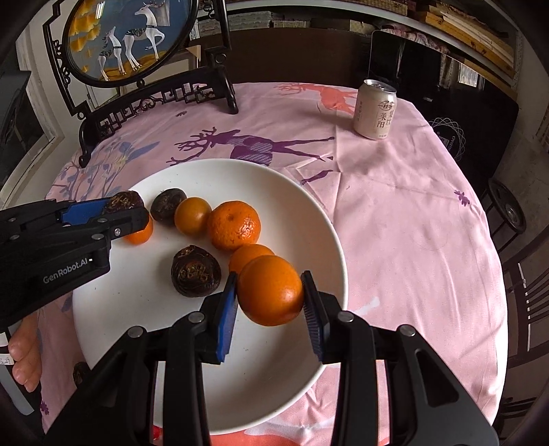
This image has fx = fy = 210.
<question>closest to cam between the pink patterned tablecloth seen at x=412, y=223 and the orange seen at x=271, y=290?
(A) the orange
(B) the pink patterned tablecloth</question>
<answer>A</answer>
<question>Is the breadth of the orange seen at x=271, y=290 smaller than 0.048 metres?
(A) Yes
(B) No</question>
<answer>A</answer>
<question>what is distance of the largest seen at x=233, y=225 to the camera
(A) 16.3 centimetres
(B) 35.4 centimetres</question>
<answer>A</answer>
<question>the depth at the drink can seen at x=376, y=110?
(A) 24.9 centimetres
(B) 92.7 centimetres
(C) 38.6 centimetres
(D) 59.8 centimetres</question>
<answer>A</answer>
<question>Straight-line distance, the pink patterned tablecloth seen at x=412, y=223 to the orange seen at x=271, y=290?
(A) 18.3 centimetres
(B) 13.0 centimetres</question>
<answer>A</answer>
